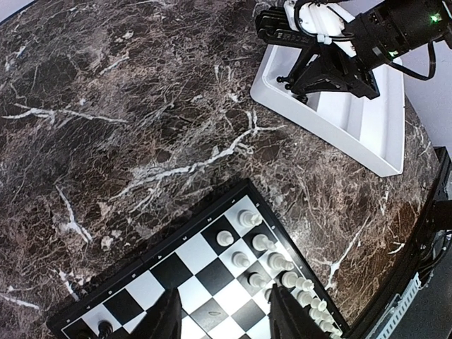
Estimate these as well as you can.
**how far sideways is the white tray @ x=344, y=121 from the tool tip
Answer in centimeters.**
18.6 cm right.

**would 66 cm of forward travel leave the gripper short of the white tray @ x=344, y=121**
No.

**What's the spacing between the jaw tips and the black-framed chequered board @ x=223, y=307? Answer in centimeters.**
About 16.5 cm.

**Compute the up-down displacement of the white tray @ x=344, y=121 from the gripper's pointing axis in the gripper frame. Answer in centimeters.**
2.0 cm up.

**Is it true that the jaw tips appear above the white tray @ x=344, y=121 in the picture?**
No.

